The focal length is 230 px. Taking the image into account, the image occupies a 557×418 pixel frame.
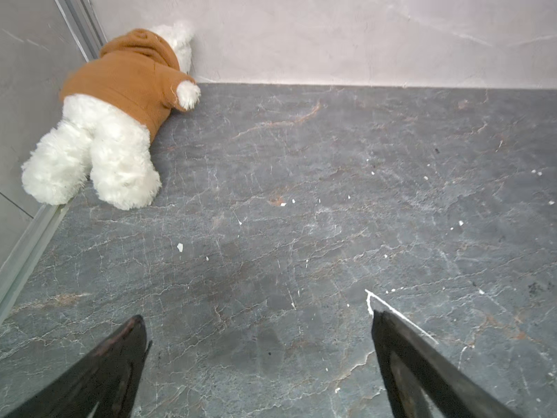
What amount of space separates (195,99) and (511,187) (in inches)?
17.44

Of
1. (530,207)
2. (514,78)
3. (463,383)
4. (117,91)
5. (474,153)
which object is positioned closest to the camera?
(463,383)

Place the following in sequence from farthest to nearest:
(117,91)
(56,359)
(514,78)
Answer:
(514,78) > (117,91) > (56,359)

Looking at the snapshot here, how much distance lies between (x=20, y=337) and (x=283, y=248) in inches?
9.83

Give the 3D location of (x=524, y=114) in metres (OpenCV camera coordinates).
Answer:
(0.434, -0.157, 0.436)

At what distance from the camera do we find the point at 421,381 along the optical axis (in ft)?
0.233

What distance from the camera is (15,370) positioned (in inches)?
7.17

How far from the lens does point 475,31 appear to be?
43.0 cm

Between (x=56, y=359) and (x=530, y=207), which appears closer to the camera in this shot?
(x=56, y=359)

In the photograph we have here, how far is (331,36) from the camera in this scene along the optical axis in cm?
41.6

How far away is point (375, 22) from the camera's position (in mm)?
406

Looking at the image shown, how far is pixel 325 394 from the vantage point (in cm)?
19.4

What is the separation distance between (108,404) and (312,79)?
0.507 m

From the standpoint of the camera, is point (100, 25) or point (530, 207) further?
point (100, 25)

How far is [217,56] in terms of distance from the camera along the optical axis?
0.425 meters

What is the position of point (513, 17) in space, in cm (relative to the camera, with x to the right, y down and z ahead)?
(40.5, -31.0, 41.8)

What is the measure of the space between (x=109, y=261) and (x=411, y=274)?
0.316 meters

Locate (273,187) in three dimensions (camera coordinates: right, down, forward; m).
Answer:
(-0.008, -0.027, 0.305)

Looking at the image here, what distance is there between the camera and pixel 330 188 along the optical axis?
1.019ft

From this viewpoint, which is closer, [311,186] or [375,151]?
[311,186]

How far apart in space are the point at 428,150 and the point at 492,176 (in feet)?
0.277

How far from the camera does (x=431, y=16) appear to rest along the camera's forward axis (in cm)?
40.6

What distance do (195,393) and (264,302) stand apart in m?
0.084
